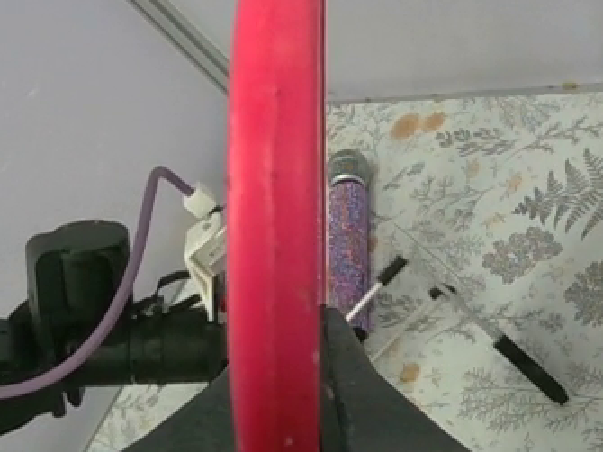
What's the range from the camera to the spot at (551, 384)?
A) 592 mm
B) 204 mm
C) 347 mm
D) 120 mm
A) 592 mm
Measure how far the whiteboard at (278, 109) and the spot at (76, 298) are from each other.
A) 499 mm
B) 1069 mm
A) 499 mm
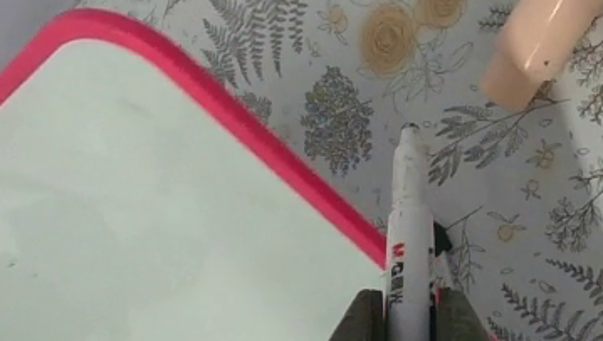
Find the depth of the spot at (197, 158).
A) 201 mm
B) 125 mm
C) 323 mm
A) 201 mm
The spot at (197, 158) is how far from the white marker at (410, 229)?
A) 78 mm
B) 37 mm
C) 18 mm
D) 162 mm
A) 78 mm
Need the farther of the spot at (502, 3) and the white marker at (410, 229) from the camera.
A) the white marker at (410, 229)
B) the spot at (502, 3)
B) the spot at (502, 3)
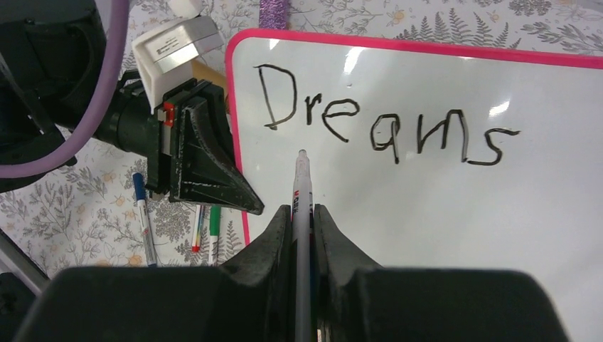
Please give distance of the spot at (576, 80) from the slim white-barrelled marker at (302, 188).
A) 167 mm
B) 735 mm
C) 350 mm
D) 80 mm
A) 167 mm
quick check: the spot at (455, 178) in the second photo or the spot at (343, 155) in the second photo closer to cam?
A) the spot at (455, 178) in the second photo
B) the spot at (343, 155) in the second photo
A) the spot at (455, 178) in the second photo
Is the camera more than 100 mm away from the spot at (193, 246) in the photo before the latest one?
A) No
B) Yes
B) Yes
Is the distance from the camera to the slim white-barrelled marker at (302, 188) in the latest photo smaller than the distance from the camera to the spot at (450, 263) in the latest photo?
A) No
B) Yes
B) Yes
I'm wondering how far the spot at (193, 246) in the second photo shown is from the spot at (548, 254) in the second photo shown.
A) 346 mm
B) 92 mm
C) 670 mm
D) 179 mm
D) 179 mm
